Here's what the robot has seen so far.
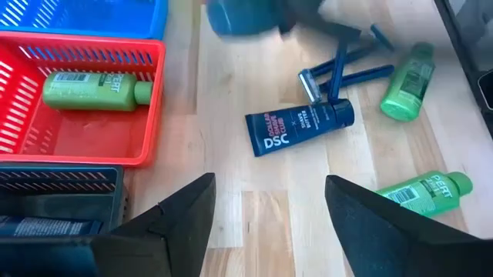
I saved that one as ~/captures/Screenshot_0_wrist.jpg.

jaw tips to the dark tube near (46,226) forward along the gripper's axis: 0.065 m
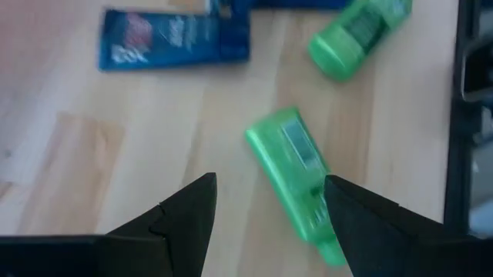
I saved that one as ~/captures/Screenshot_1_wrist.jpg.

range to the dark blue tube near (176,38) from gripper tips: 0.111 m
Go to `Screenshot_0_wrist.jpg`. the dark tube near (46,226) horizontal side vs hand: left
